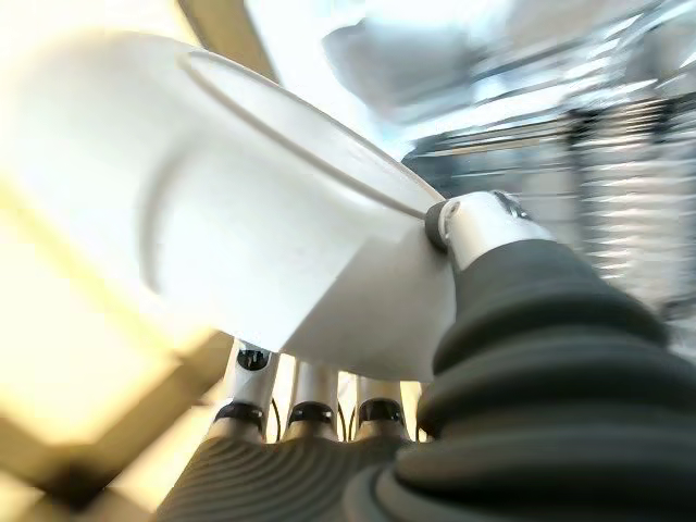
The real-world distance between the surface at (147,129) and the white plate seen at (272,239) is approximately 3.9cm.
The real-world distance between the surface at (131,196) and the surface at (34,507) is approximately 41.6cm.
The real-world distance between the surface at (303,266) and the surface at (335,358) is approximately 2.3cm.
